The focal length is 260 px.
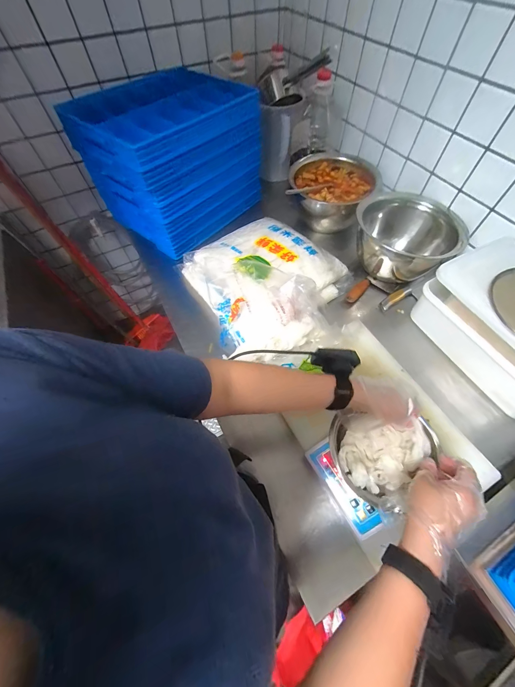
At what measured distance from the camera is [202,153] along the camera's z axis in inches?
28.94

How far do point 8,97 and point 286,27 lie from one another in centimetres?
115.5

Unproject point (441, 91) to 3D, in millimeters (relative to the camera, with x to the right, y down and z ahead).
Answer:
(463, -632, 661)

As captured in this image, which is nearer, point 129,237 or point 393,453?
point 393,453

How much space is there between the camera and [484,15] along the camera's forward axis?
0.537 metres

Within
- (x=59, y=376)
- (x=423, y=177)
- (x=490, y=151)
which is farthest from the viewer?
(x=423, y=177)

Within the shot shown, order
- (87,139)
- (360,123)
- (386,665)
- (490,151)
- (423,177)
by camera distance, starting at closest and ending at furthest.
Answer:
(386,665) → (490,151) → (87,139) → (423,177) → (360,123)

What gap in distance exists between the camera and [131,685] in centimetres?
12.9

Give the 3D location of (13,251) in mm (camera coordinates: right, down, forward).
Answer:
(-1102, -414, 1186)

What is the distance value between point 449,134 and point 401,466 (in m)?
0.824

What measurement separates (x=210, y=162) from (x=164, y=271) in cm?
96.0

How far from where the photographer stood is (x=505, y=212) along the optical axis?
64.8 cm

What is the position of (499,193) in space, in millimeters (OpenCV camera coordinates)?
(591, -365, 641)

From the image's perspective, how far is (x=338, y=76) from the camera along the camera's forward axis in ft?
2.762

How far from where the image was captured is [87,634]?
0.432 feet

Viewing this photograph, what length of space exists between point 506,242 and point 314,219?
1.693 feet

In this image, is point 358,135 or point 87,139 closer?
point 87,139

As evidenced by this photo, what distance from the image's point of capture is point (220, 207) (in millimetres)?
898

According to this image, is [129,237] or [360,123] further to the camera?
[129,237]

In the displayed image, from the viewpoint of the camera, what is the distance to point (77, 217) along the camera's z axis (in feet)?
4.142

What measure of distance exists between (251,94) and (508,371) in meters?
0.976

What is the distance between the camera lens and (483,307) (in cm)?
57.4

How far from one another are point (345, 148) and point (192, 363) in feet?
3.492
